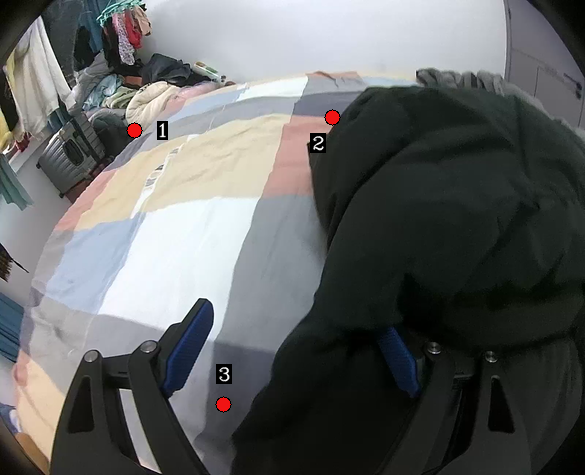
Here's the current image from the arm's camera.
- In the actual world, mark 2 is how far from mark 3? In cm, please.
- 41.5 cm
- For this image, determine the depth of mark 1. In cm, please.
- 111.9 cm
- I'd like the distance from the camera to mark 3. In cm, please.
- 12.0 cm
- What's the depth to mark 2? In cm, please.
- 34.5 cm
